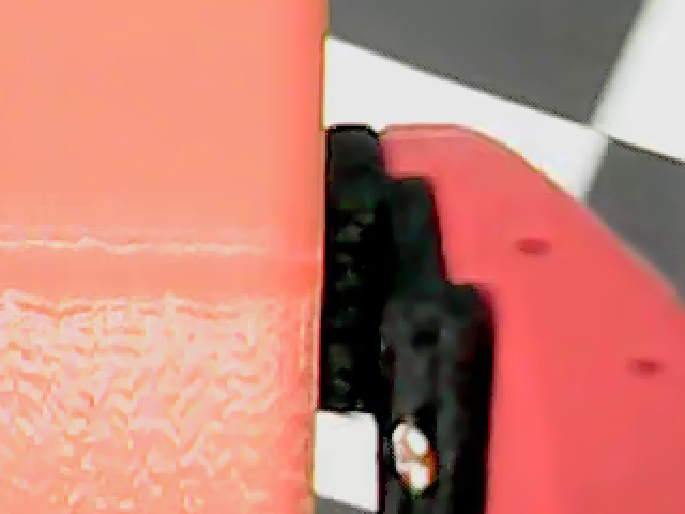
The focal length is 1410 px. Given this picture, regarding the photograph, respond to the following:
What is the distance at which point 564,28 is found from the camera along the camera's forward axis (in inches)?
7.13

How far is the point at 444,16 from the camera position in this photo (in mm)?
182

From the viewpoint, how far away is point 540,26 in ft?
0.594

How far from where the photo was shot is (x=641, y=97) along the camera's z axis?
0.186 metres

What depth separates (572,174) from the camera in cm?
19.2

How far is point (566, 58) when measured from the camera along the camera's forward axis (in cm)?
18.3

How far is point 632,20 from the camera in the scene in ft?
0.590

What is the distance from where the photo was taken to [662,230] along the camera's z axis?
0.642 feet

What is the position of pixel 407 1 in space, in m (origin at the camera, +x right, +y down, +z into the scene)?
(0.009, -0.033, 0.181)

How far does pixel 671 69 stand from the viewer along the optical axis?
0.184 meters
